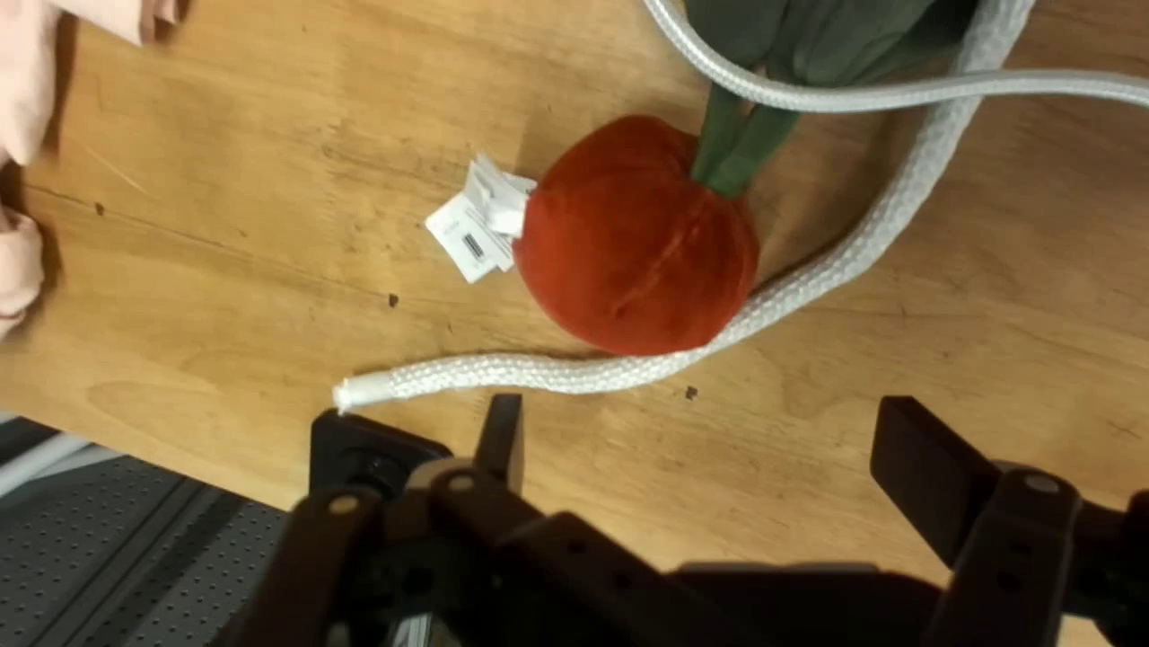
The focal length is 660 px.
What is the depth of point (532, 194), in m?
0.21
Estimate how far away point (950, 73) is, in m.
0.20
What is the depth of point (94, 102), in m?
0.29
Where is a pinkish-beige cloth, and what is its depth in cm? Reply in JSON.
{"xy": [21, 113], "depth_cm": 28.7}
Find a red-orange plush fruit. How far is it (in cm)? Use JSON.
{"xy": [635, 248], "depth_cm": 19.1}
